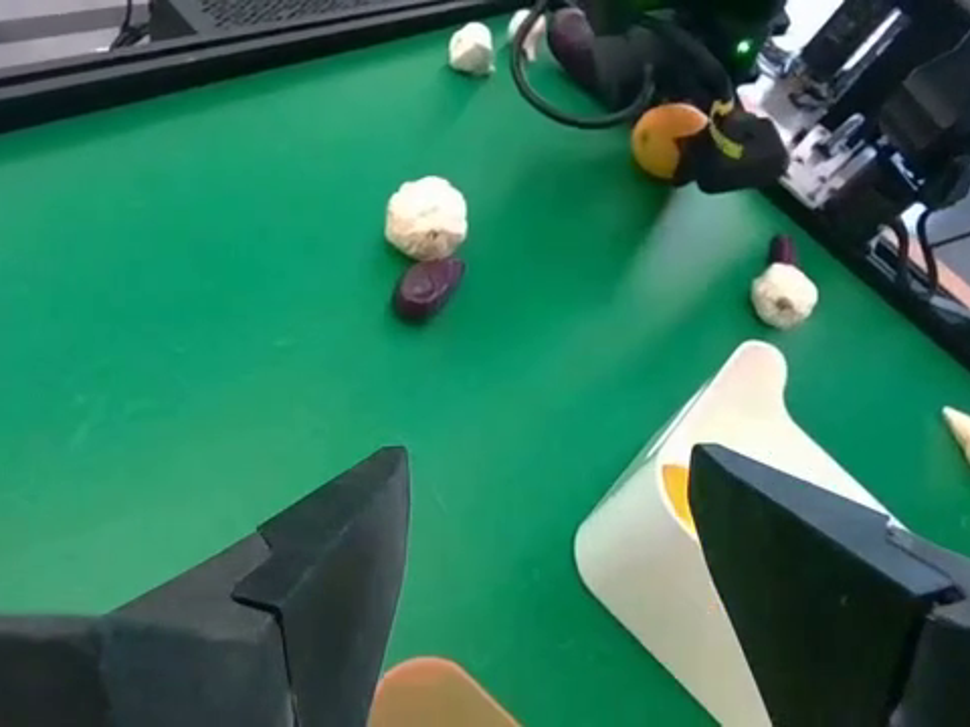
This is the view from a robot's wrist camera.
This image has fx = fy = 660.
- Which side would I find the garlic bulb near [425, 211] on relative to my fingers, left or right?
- left
